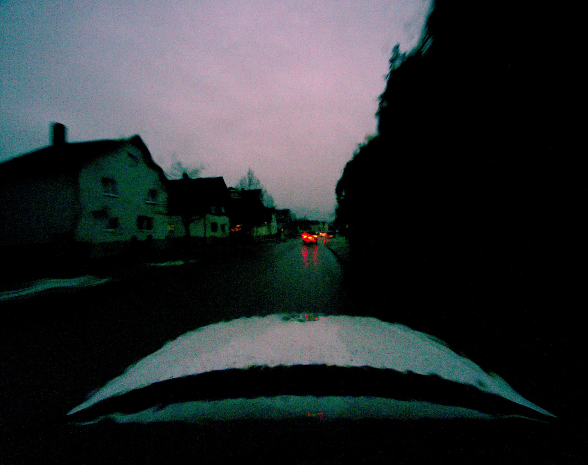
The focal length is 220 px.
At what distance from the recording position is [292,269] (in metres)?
9.01

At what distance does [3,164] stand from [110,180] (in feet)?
20.5

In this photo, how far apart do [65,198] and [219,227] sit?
20213mm

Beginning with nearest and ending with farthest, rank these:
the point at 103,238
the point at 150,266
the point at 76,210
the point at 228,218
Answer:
the point at 150,266 → the point at 76,210 → the point at 103,238 → the point at 228,218

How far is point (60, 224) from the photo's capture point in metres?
15.0

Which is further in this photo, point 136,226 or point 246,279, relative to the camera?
point 136,226

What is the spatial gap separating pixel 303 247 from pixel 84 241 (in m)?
19.2

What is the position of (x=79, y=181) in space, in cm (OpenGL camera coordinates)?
(-1467, 329, -1480)

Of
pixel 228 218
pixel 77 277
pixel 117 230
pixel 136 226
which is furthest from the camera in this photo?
pixel 228 218

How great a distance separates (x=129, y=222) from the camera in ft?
60.5

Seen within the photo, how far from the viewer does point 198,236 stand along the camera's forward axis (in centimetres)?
2896

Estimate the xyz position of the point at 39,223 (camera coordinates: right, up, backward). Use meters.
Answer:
(-17.80, 0.53, -15.14)

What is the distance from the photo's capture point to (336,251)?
600 inches

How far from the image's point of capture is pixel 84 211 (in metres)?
15.0

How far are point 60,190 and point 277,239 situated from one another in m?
32.1

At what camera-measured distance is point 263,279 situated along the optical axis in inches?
277

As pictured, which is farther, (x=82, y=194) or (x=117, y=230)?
(x=117, y=230)

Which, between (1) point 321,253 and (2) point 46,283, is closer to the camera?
(2) point 46,283

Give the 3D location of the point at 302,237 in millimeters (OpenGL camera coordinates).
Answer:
(593, -706, -26681)

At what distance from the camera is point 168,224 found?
2306 cm

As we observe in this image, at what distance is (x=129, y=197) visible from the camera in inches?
731

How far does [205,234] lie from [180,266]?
21.7 meters

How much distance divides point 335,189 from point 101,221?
18046mm
